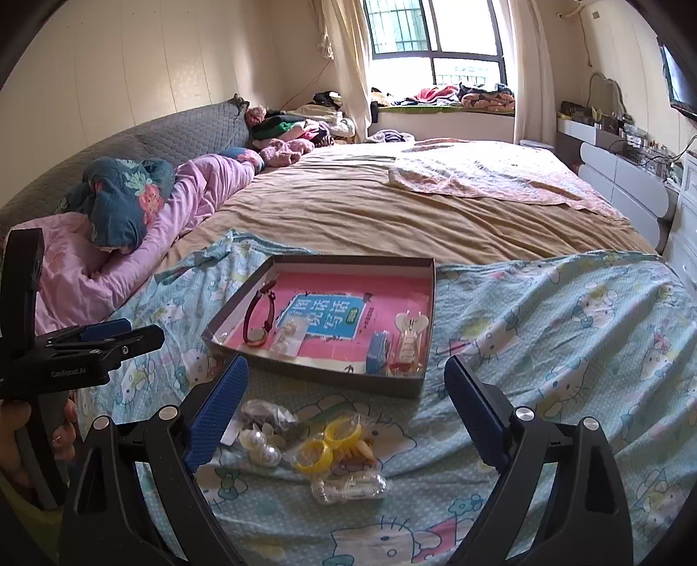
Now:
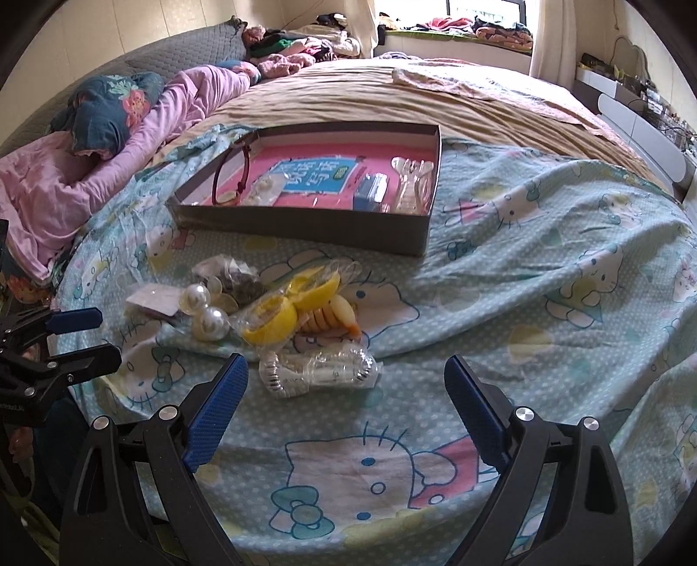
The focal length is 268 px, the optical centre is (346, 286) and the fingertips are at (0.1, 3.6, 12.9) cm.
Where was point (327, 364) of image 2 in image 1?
[357, 485]
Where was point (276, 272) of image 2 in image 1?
[309, 412]
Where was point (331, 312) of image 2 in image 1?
[355, 448]
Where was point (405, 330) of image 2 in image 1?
[407, 457]
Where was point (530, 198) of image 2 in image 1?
[509, 327]
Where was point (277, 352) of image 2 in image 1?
[323, 479]
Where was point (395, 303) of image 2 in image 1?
[399, 438]
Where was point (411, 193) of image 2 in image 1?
[411, 342]
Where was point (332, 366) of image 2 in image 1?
[360, 487]
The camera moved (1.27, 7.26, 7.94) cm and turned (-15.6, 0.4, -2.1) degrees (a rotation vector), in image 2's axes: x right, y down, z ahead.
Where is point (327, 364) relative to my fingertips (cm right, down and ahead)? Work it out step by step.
Same point in image 1: (357, 485)
Lens distortion: too large to triangulate
Estimated depth ≈ 13.6 cm
Right of the camera = (x − centre x) × depth ÷ focal length = (327 − 346) × 13.6 ÷ 268 = -1.0 cm
Down from the camera = (y − centre y) × depth ÷ focal length = (364 − 286) × 13.6 ÷ 268 = 4.0 cm
Offset = (right, down, depth) − fingertips = (-1.0, 4.0, 13.6) − (0.1, 3.6, 12.9) = (-1.1, 0.4, 0.7) cm
Between the fingers? maybe
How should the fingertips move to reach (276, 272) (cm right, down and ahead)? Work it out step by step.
Same point in image 1: (309, 412)
Lens distortion: too large to triangulate
Estimated depth ≈ 22.1 cm
Right of the camera = (x − centre x) × depth ÷ focal length = (276 − 346) × 22.1 ÷ 268 = -5.8 cm
Down from the camera = (y − centre y) × depth ÷ focal length = (272 − 286) × 22.1 ÷ 268 = -1.2 cm
Offset = (right, down, depth) − fingertips = (-5.8, -1.2, 22.1) − (0.1, 3.6, 12.9) = (-5.9, -4.8, 9.2) cm
Between the fingers? no
